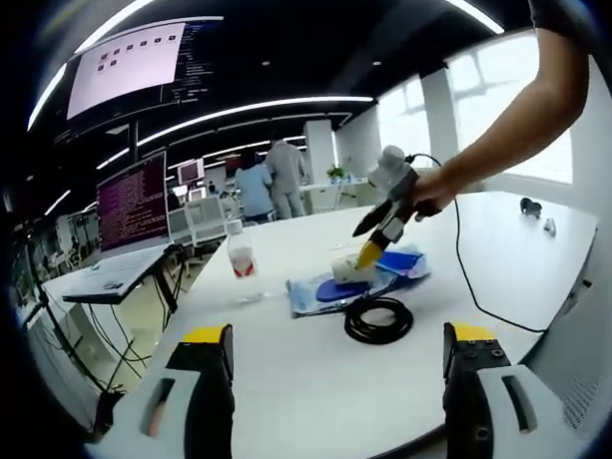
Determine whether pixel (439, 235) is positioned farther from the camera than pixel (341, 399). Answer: Yes
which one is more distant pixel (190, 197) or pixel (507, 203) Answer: pixel (190, 197)
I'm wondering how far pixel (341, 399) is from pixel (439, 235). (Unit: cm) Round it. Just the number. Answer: 63
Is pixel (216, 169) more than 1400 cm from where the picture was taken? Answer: No
